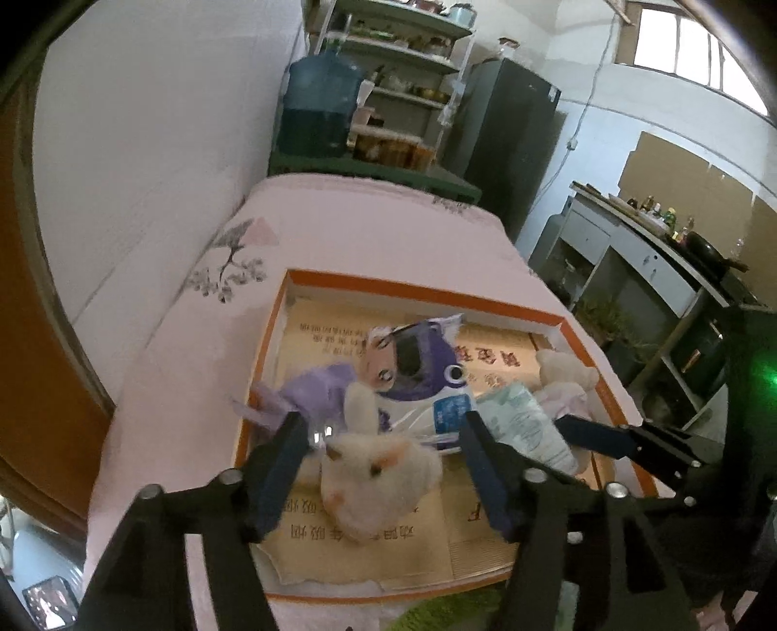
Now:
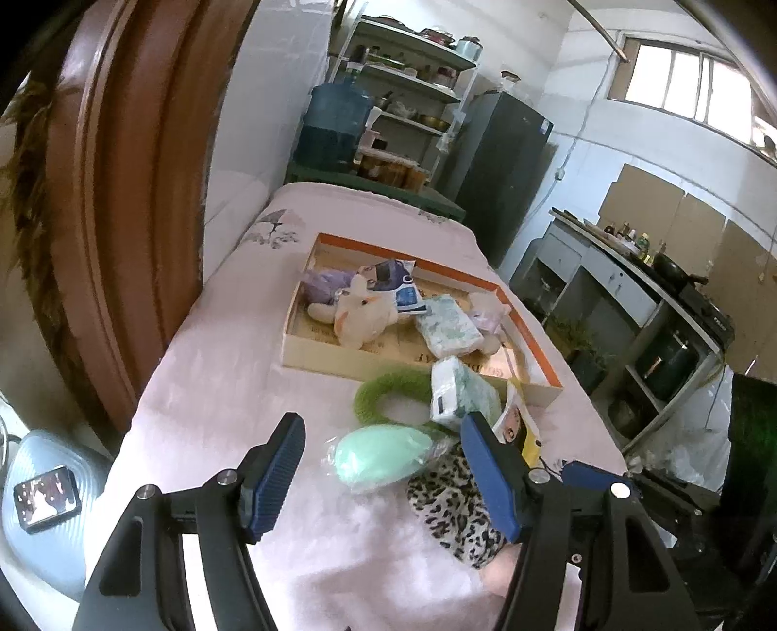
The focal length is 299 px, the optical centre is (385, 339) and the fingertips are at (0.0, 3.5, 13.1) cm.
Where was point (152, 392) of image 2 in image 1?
out of view
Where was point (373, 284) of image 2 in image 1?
[390, 381]
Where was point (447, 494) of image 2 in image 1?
out of view
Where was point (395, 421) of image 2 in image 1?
out of view
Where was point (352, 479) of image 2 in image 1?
out of view
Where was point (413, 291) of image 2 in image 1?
[468, 403]
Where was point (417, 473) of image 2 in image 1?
out of view
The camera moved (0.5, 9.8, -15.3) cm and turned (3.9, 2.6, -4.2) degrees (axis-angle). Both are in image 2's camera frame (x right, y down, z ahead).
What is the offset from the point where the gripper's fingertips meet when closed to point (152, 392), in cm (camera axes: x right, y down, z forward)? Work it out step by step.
Same point in image 1: out of view, so can't triangulate
Estimated depth ~ 16.8 cm
Right of the camera ~ -17.1 cm
Down from the camera ~ 3.9 cm
Offset = (right, down, depth) - fingertips = (-17.1, 3.9, 16.8) - (0.0, 3.5, 13.1) = (-17.1, 0.4, 3.7) cm
Would closing now pinch that exact spot? no
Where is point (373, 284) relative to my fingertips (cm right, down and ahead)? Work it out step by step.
Same point in image 1: (390, 381)
Lens distortion: small
Corrected for the turn = (390, 381) rotated by (-3.9, -2.6, 4.2) degrees = (373, 402)
Disparity in y = 402 - 284 = 118 px
Pixels from centre = 402 - 339 = 63 px
Depth = (focal length * move down - pixels from centre * move ahead) / disparity = (299 * 9.8 - 63 * (-15.3)) / 118 = (2930.2 - (-963.9)) / 118 = 3894.1 / 118 = 33.0 cm
Right of the camera = (x - centre x) * depth / focal length = (373 - 385) * 33.0 / 299 = -1.3 cm
Down from the camera = (y - centre y) * depth / focal length = (284 - 339) * 33.0 / 299 = -6.1 cm
Offset = (right, down, depth) - fingertips = (-1.3, -6.1, 33.0) - (0.0, 3.5, 13.1) = (-1.3, -9.6, 19.9) cm
Would closing now pinch that exact spot? no
